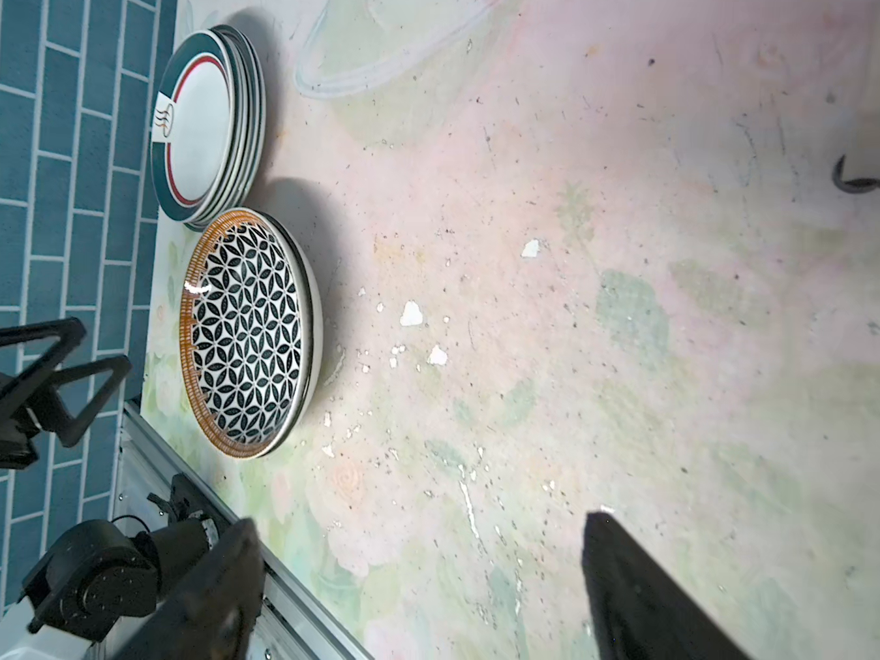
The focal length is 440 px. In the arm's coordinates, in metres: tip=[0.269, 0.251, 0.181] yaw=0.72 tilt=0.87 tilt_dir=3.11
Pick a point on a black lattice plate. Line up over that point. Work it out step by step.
Black lattice plate: pixel (247, 331)
Where the gripper would land: (632, 414)
Offset right in the image ~ -0.343 m
Offset up in the image ~ 0.032 m
Image right, in the arm's axes = (cos(yaw), sin(yaw)) = (cos(0.72), sin(0.72)) = (0.752, 0.659)
Image up, in the arm's axes = (-sin(yaw), cos(yaw)) = (-0.659, 0.752)
Move = offset right * image right + offset up * image up = -0.343 * (0.752, 0.659) + 0.032 * (-0.659, 0.752) = (-0.279, -0.202) m
Goal = tip + move = (0.269, 0.251) + (-0.279, -0.202) = (-0.010, 0.049) m
Length of the move = sqrt((-0.279)**2 + (-0.202)**2) = 0.344 m
Lined up to begin with (within 0.02 m)? 0.344 >= 0.02, so no
